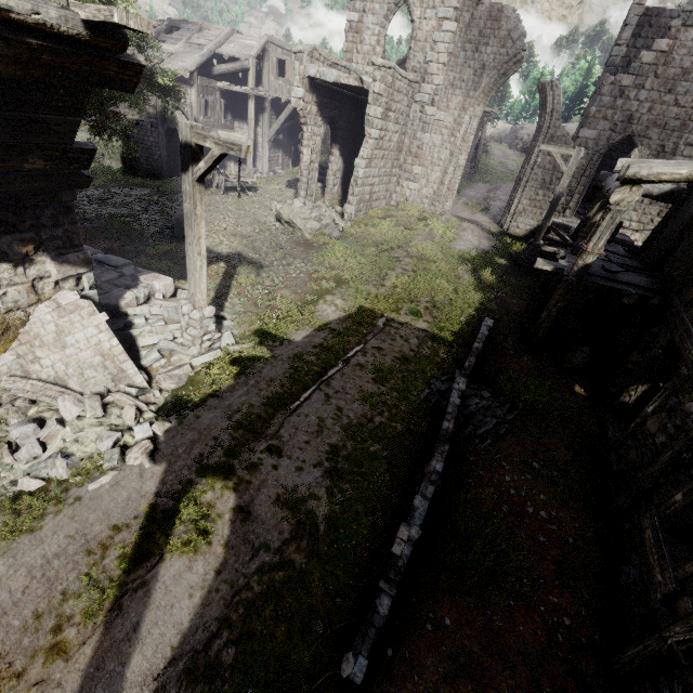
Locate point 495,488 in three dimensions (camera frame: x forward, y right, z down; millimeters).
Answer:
(6531, 2806, 2684)

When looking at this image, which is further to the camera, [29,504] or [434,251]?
[434,251]

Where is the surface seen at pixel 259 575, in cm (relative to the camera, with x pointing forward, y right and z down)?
(473, -119, 312)

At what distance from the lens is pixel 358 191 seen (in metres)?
16.9

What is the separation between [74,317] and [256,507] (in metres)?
4.85

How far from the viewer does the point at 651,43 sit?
59.1ft

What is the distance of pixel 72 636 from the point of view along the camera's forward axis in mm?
4004

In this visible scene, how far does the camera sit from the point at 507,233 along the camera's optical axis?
18.9 m

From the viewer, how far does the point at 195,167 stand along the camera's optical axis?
6.30 metres

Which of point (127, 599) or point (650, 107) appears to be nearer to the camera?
point (127, 599)

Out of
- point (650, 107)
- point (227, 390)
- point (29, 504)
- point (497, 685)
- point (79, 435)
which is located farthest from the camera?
point (650, 107)

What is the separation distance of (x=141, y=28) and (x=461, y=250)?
1451cm

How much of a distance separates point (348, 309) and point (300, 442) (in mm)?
5236

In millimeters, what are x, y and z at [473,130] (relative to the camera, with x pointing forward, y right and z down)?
(18531, 6804, -11553)

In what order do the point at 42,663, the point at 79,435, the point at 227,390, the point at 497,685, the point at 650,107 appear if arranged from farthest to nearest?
1. the point at 650,107
2. the point at 227,390
3. the point at 79,435
4. the point at 497,685
5. the point at 42,663

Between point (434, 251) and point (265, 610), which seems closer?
point (265, 610)

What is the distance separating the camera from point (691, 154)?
49.9ft

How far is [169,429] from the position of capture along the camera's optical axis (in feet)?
21.0

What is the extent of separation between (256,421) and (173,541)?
2375 mm

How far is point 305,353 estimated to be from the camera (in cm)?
865

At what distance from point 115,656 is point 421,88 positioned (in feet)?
76.1

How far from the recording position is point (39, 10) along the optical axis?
338 cm

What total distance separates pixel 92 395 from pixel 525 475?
8369 millimetres
